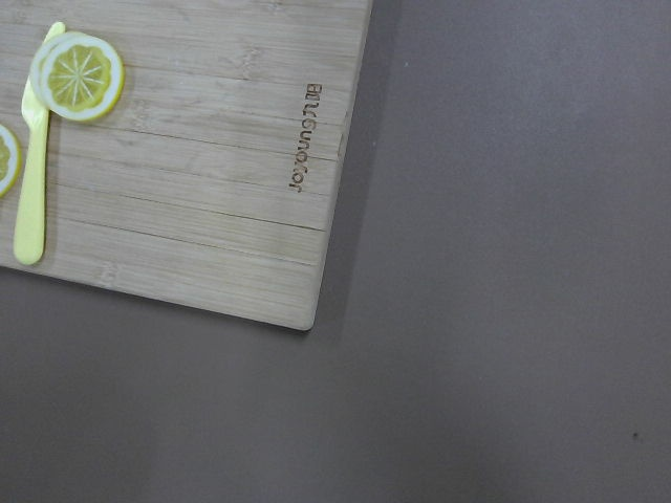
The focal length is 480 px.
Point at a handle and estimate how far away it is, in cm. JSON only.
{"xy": [28, 231], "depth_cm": 33.5}
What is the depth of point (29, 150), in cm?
33.9
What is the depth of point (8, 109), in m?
0.352
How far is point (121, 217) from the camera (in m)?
0.329
